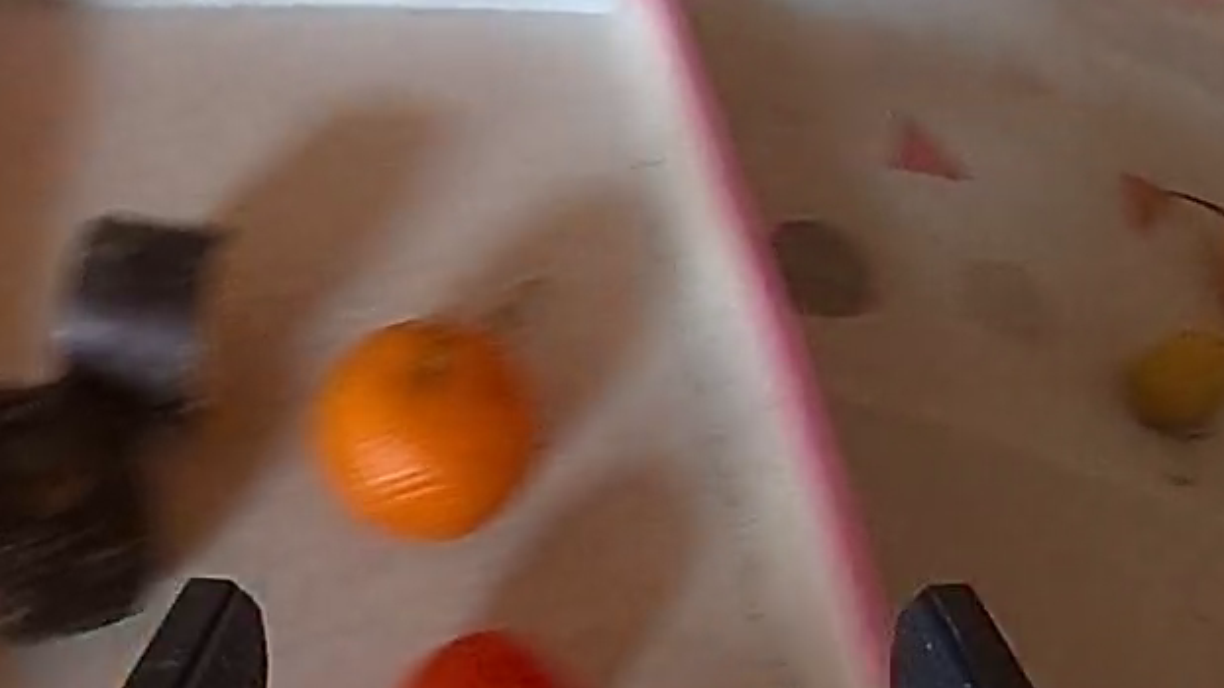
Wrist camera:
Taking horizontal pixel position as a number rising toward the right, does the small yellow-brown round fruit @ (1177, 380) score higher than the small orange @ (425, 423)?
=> Yes
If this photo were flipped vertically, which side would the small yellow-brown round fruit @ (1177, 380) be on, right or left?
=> Right
